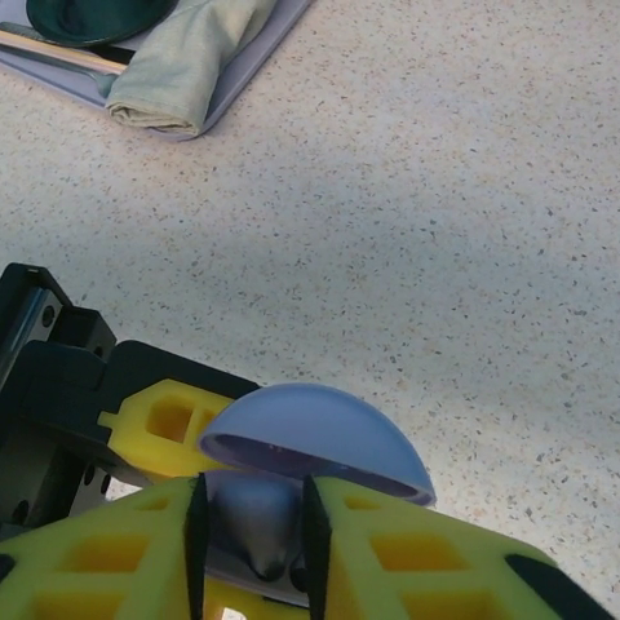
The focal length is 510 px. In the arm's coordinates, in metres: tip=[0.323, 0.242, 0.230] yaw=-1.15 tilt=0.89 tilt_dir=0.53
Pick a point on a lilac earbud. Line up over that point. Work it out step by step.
Lilac earbud: at (266, 539)
Where the gripper would land: (257, 504)
Offset right in the image ≈ 0.002 m
Offset up in the image ≈ -0.006 m
Image right, in the arm's axes = (cos(yaw), sin(yaw)) = (cos(-1.15), sin(-1.15)) = (0.408, -0.913)
Image up, in the arm's axes = (-sin(yaw), cos(yaw)) = (0.913, 0.408)
Move = offset right × image right + offset up × image up = 0.002 × (0.408, -0.913) + (-0.006) × (0.913, 0.408) = (-0.005, -0.004) m
New position = tip + move = (0.323, 0.242) + (-0.005, -0.004) = (0.318, 0.238) m
Distance to move = √((-0.005)² + (-0.004)²) = 0.006 m
Lined up before moving (within 0.02 m)? 0.006 < 0.02, so yes
